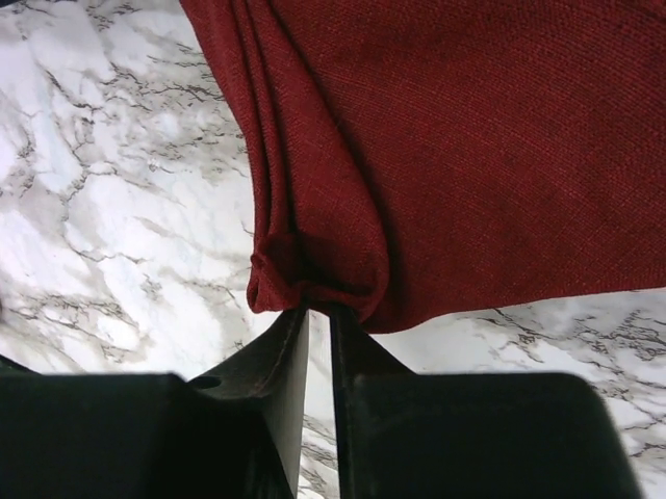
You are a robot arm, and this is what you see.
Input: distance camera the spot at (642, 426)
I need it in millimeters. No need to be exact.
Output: 150
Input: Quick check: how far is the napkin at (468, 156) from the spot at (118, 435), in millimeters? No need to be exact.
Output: 118
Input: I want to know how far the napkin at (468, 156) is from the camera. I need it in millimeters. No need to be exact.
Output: 125
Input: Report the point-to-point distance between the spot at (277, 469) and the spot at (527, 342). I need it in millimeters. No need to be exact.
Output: 112
